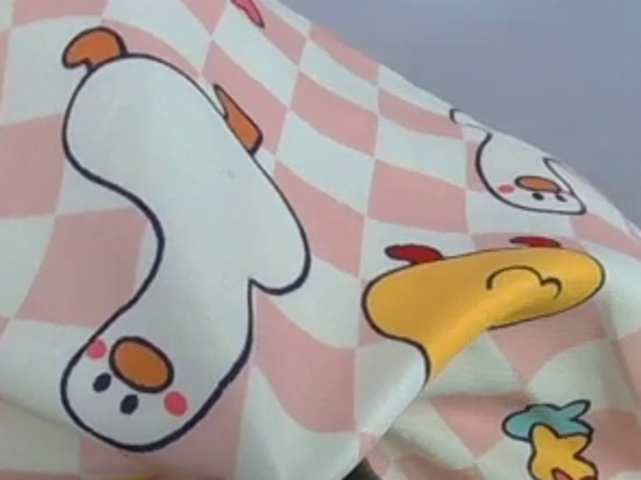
Question: Estimate how far from the lens the spot at pixel (x=342, y=185) is. No need to be exact.
Answer: 140mm

Question: How much distance separates the camera from the spot at pixel (x=118, y=198)? No need to be exact.
Answer: 113mm

Question: What is the depth value of the spot at pixel (x=479, y=376)? No need to be exact.
Answer: 136mm

Question: distance camera the spot at pixel (x=466, y=211)
No need to be exact.
Answer: 145mm

Question: How long would a straight line from the spot at pixel (x=466, y=211) to the spot at pixel (x=342, y=185) be? No need to be exact.
Answer: 20mm

Question: How far is the spot at pixel (x=42, y=409) from the spot at pixel (x=118, y=198)? No need to be exact.
Answer: 26mm

